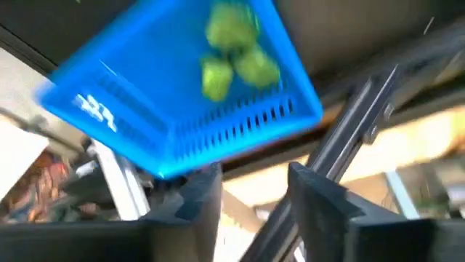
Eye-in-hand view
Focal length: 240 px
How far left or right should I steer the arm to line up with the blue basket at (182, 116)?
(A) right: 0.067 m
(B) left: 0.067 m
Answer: B
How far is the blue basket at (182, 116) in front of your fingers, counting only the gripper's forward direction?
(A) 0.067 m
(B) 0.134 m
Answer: B
